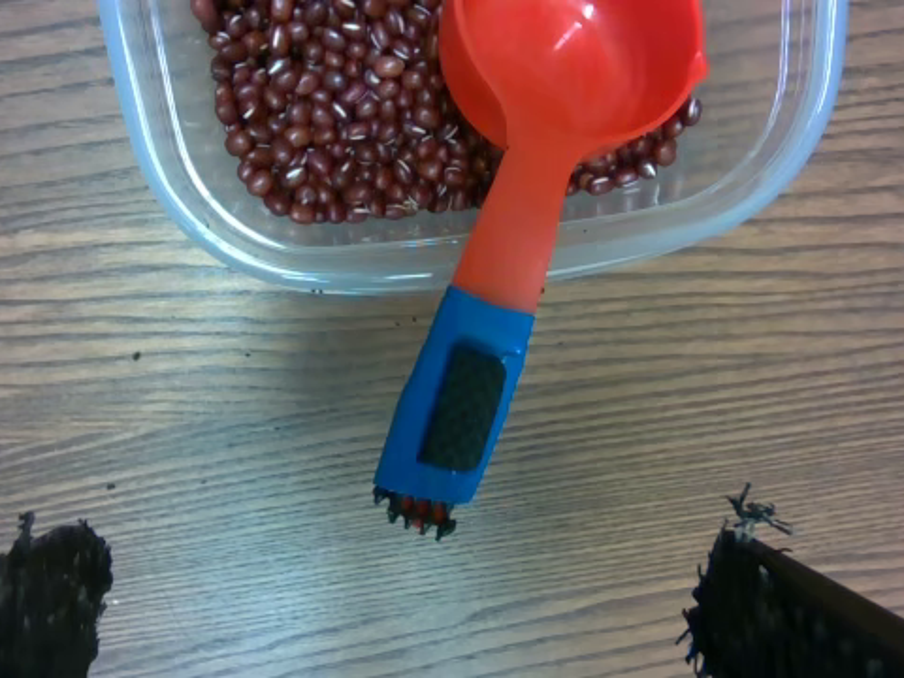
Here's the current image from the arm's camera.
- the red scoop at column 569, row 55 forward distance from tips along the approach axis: 0.085 meters
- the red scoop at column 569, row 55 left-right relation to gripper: right
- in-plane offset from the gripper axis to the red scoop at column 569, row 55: right by 0.036 meters, then up by 0.072 meters
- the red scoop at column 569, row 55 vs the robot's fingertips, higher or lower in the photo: higher
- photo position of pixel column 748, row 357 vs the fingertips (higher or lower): higher
